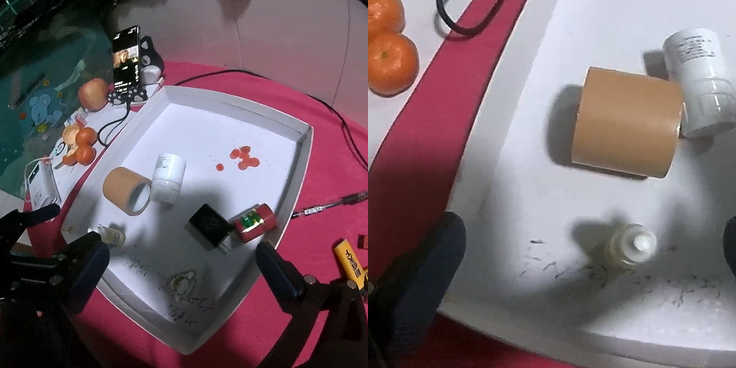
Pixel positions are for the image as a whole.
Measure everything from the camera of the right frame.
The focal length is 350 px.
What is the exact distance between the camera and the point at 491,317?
168mm

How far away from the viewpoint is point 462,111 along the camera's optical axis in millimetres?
215

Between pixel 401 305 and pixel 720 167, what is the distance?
0.605ft

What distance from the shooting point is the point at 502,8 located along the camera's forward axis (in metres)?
0.233

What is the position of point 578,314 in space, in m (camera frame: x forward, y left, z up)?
(0.180, -0.013, -0.071)

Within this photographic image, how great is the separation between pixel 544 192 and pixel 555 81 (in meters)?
0.071

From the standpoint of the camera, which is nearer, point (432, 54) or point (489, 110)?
point (489, 110)

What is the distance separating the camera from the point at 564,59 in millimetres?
217

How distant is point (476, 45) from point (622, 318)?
19.7cm

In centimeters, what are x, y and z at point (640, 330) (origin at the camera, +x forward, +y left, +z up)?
(17.6, -4.5, -8.1)

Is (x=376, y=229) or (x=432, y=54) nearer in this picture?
(x=376, y=229)

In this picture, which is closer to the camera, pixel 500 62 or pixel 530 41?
pixel 500 62

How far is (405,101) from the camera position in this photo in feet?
0.714

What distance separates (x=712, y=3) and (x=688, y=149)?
12.8 centimetres

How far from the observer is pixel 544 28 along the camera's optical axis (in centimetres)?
22.0

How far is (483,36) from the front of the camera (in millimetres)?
228

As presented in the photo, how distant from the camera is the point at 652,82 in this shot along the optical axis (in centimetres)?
15.9
